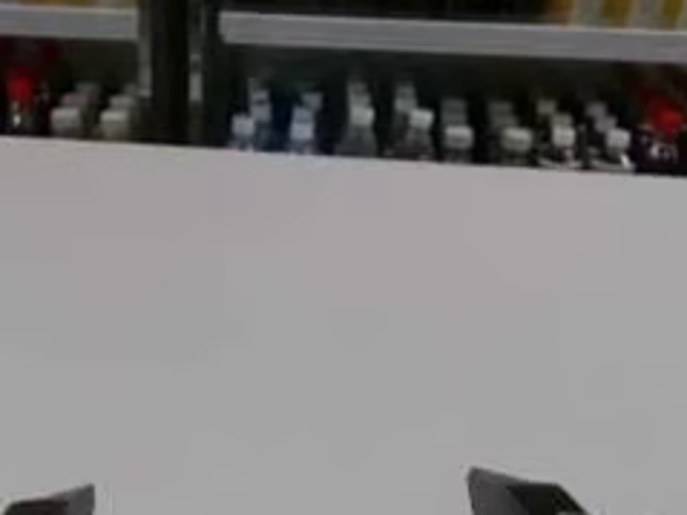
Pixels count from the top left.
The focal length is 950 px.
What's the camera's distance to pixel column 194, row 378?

Roughly 0.387 m

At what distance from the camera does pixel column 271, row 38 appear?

Roughly 1.255 m

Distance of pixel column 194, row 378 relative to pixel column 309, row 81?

Roughly 1.155 m

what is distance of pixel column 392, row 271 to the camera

Roughly 0.482 m

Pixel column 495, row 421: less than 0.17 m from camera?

No

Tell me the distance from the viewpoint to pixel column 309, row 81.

Roughly 1.496 m

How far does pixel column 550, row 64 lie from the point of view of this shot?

Roughly 1.537 m

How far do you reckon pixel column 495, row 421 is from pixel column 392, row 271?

Roughly 0.124 m

